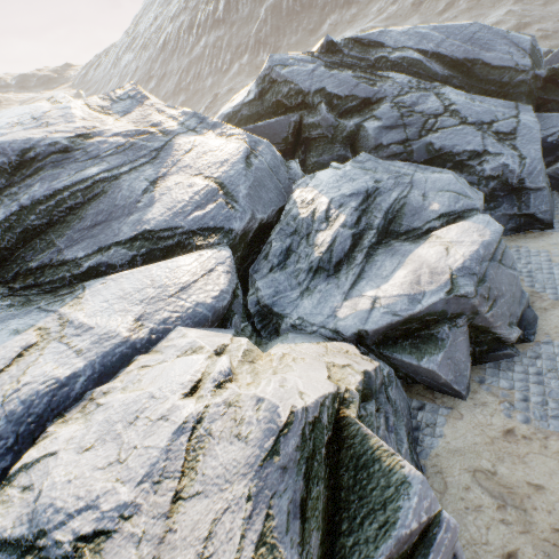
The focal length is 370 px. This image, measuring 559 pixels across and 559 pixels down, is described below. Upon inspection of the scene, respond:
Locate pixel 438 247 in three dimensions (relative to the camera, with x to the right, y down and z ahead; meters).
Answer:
(3.63, -0.75, 8.27)

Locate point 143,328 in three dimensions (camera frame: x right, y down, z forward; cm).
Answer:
(-223, 79, 612)

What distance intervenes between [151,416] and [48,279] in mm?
5851

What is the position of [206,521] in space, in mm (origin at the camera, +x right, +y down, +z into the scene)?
(-604, 1993, 3202)

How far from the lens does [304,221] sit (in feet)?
32.8

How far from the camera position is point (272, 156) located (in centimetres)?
1156

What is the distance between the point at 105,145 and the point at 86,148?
535 mm

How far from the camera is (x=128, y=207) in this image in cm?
946

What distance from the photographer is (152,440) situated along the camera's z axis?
13.0 feet

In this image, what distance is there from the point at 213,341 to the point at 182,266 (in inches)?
97.7

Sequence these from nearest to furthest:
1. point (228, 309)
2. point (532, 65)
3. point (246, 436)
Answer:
point (246, 436), point (228, 309), point (532, 65)

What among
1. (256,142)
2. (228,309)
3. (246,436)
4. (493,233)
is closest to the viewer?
(246,436)

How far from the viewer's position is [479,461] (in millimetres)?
6304

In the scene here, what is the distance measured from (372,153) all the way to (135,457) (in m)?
12.4

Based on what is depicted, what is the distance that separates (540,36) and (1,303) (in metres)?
48.2

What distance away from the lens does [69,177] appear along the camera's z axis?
385 inches

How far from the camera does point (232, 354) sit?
5.35 meters

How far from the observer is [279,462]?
339 centimetres

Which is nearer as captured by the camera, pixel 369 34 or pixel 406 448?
pixel 406 448

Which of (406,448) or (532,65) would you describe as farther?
(532,65)

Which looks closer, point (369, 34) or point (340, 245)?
point (340, 245)

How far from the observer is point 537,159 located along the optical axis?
452 inches

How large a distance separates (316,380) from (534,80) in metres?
16.5
